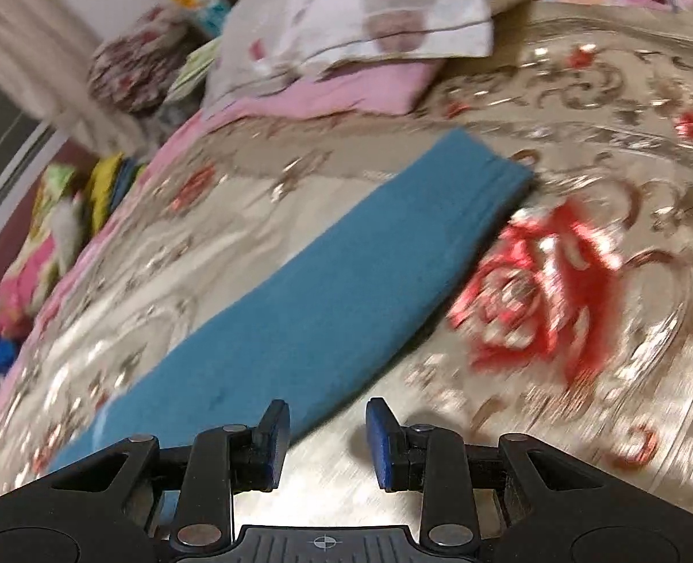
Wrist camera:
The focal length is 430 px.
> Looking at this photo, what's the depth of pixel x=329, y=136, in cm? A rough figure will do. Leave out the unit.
39
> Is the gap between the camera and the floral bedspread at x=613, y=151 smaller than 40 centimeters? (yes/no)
yes
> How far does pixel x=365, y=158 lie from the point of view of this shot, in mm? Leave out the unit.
313
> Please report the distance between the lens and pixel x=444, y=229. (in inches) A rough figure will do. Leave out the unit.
8
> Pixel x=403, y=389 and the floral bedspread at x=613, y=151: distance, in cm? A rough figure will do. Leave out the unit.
17
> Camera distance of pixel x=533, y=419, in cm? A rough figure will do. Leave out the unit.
13
